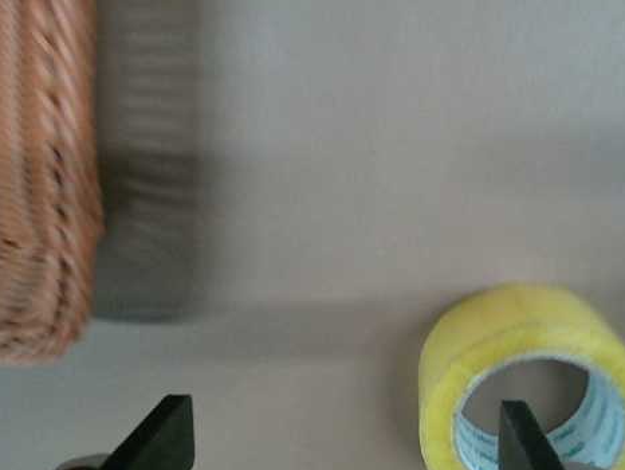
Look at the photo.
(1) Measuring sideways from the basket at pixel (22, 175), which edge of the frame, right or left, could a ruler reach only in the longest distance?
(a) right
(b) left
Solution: a
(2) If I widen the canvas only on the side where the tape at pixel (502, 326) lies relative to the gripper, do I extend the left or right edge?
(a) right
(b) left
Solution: a
